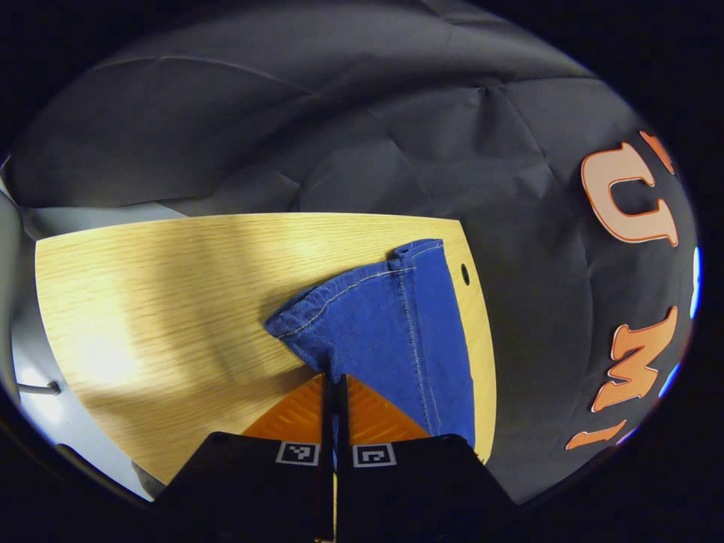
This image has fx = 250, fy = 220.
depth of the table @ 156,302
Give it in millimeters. Around 94 millimetres
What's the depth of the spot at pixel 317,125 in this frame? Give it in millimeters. Around 536 millimetres
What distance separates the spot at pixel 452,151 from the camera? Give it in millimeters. Around 588 millimetres
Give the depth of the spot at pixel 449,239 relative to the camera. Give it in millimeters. Around 547 millimetres
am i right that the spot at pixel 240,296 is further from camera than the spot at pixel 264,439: Yes
